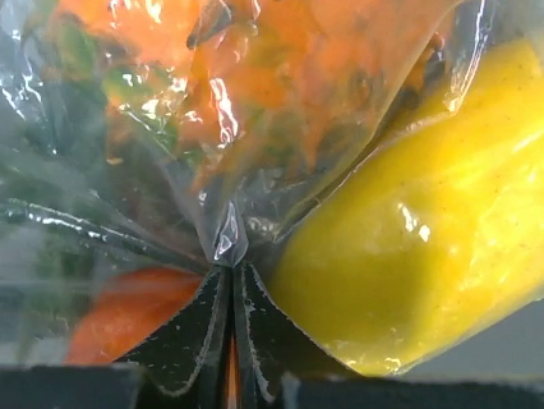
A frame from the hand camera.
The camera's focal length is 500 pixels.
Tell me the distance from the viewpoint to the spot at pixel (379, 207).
Estimated at 14.1 cm.
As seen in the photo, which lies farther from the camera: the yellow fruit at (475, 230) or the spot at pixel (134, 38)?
Looks like the spot at pixel (134, 38).
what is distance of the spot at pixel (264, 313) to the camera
Somewhere near 10.1 cm.
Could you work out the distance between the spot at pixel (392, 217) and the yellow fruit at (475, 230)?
About 2.2 cm, straight-line.
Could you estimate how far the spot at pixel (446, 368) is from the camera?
Roughly 17.8 cm.
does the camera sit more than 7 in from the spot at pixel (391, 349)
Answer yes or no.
no
